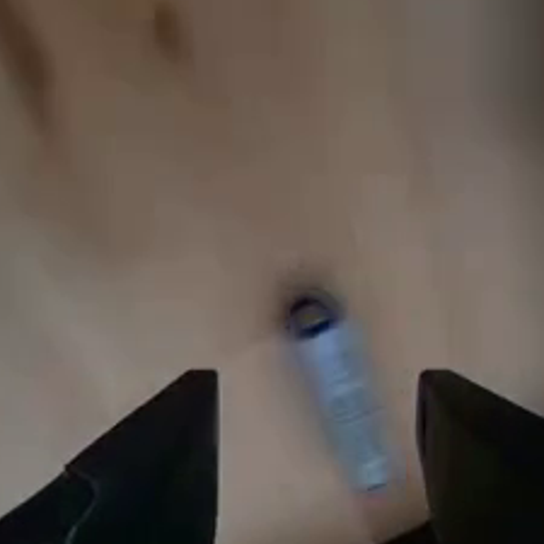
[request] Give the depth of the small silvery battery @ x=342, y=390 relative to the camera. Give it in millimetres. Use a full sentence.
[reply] The camera sees the small silvery battery @ x=342, y=390 at a depth of 146 mm.
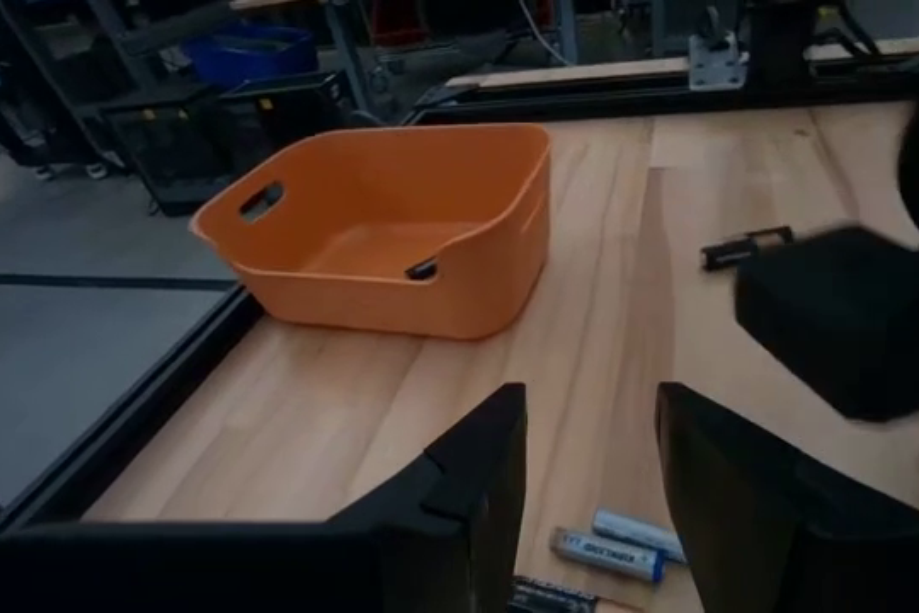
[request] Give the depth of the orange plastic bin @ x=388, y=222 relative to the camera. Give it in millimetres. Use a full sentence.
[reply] The camera sees the orange plastic bin @ x=388, y=222 at a depth of 433 mm.
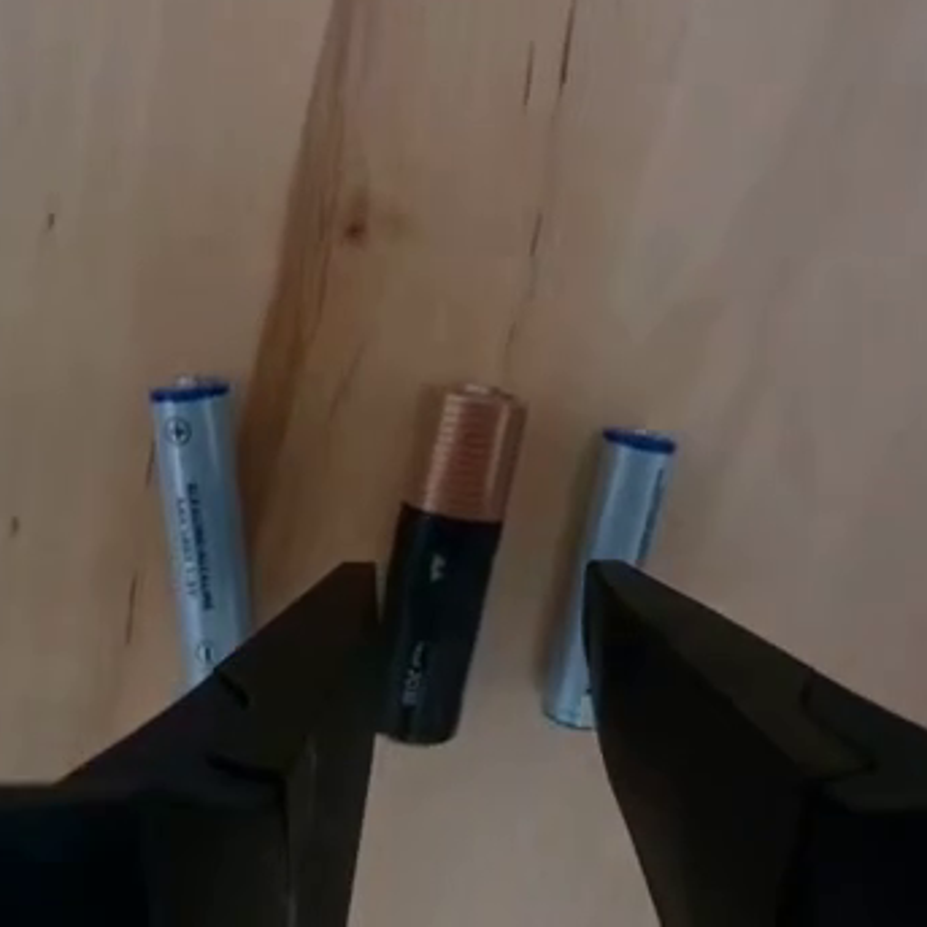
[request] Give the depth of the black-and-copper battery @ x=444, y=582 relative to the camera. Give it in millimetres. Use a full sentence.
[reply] The camera sees the black-and-copper battery @ x=444, y=582 at a depth of 115 mm.
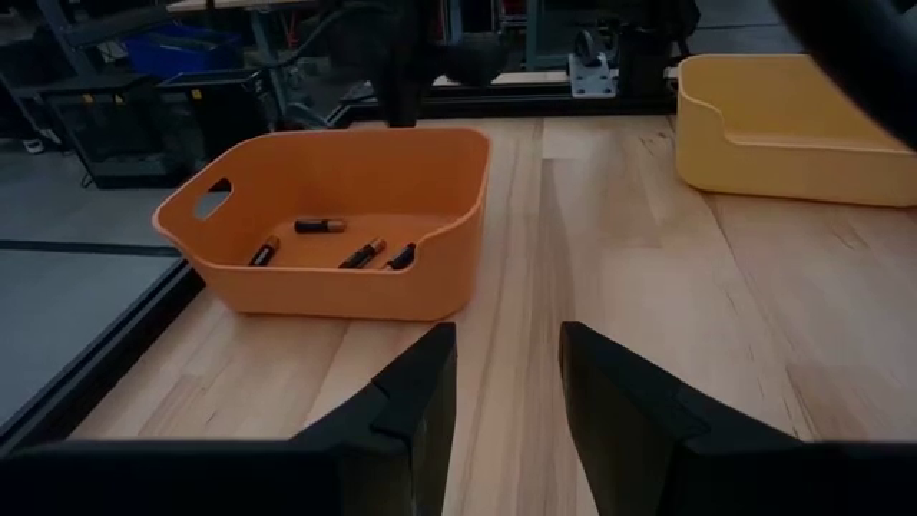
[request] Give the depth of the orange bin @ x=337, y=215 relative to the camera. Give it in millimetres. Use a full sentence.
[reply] The camera sees the orange bin @ x=337, y=215 at a depth of 405 mm.
